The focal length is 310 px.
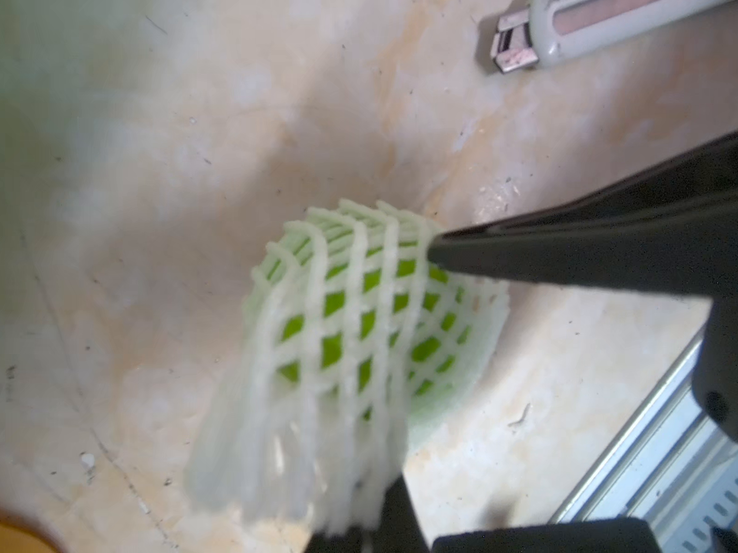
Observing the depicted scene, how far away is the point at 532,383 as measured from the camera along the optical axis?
0.178 metres

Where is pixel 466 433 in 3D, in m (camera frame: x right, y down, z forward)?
(0.055, 0.083, 0.177)

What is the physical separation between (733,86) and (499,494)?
244 millimetres

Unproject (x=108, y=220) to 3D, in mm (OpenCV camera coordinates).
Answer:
(-105, -21, 123)

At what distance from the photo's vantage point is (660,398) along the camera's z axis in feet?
0.649

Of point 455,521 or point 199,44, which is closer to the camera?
point 199,44

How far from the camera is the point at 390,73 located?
0.131 metres

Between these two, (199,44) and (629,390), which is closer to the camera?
(199,44)

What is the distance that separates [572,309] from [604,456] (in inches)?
3.95

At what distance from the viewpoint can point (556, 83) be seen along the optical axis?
145mm

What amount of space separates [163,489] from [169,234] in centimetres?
11.7

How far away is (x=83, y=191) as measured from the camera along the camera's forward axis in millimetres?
119

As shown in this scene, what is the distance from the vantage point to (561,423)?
18.8cm

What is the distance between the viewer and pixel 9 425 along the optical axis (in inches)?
5.19

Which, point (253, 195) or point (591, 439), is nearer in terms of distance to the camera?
point (253, 195)

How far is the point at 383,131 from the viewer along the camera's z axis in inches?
5.34

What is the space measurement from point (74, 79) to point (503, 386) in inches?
9.09
